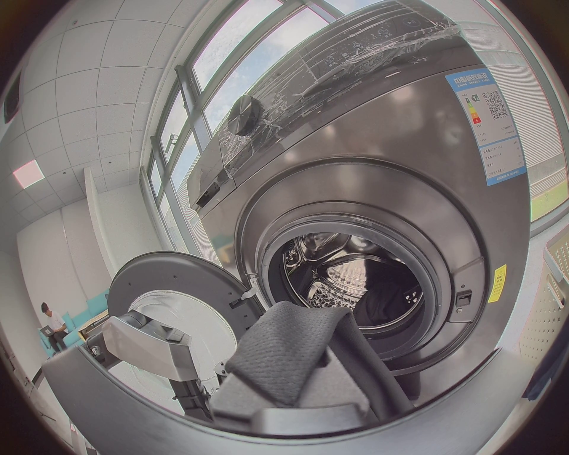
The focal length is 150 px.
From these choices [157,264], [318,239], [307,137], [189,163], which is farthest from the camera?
[189,163]

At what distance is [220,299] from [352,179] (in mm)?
340

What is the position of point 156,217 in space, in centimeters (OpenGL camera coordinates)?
(-262.6, 18.1, -257.9)

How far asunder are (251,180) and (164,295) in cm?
32.3

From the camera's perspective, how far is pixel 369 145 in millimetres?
129

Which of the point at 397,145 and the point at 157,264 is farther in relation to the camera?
the point at 157,264

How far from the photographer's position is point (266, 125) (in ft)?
0.571

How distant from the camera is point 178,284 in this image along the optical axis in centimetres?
28.4

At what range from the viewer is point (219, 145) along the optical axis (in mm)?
249

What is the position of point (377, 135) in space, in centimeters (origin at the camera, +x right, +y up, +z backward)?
(8.9, 8.8, -12.1)

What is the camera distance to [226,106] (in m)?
1.097

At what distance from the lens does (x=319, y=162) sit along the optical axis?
166 millimetres

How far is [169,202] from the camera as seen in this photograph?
7.063 ft

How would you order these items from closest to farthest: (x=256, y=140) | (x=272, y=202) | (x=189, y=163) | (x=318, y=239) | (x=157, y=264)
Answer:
(x=256, y=140) → (x=272, y=202) → (x=157, y=264) → (x=318, y=239) → (x=189, y=163)

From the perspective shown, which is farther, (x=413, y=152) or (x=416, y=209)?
(x=416, y=209)

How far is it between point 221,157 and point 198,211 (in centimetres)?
18.9

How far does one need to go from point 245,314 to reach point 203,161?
35.5 centimetres

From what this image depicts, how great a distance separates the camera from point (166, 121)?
1.648 metres

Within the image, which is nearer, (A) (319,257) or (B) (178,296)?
(B) (178,296)

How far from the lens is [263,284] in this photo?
0.325 metres

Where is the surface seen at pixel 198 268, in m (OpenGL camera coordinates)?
(-0.187, -0.091, -0.299)

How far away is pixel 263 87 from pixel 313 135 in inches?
4.29
